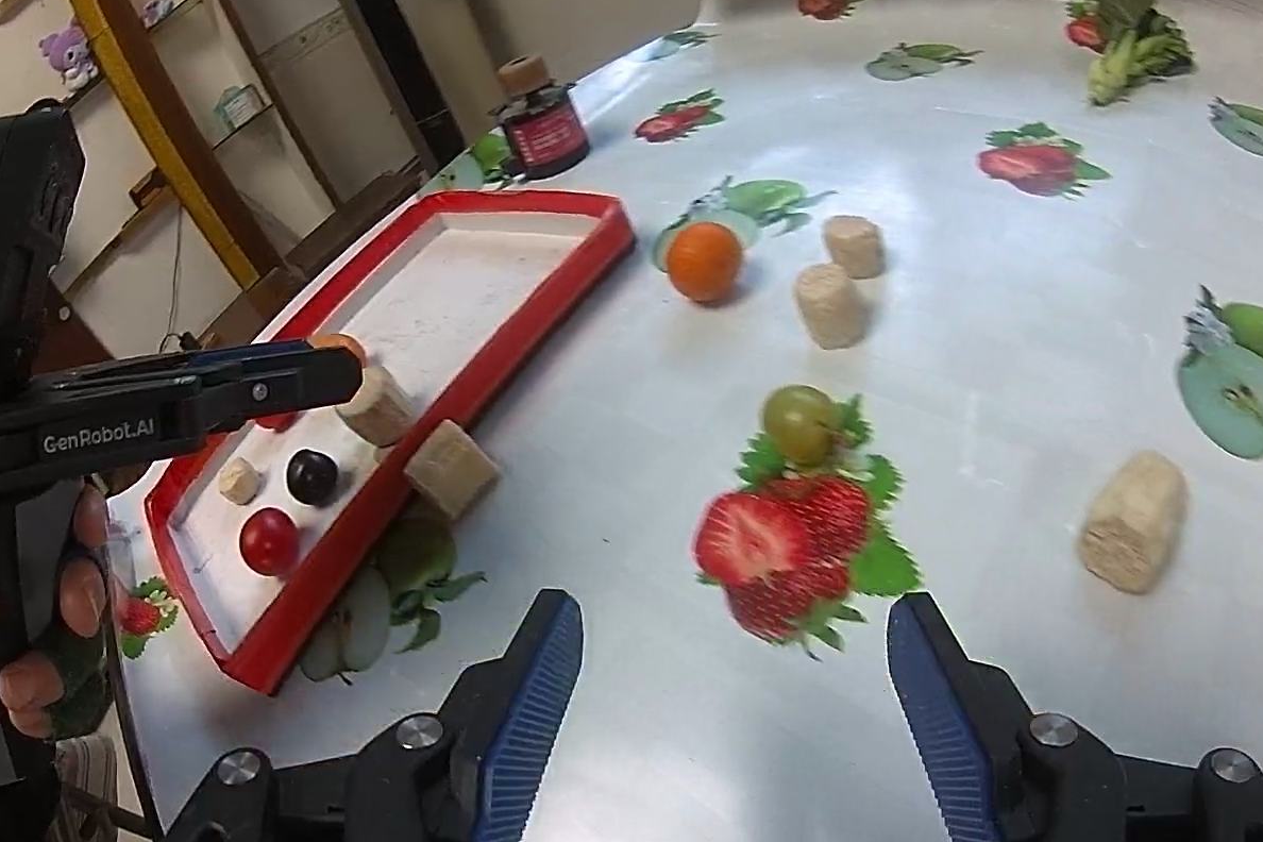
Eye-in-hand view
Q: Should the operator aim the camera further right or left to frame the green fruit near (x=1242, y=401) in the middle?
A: right
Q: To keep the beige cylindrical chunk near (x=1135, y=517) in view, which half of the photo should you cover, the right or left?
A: left
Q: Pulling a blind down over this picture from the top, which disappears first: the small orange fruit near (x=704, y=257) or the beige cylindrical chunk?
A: the small orange fruit
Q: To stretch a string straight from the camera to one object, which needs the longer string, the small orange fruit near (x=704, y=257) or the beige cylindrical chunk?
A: the small orange fruit
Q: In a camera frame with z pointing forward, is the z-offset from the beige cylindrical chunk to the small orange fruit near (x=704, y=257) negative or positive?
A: positive
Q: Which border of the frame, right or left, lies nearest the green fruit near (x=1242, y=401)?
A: right
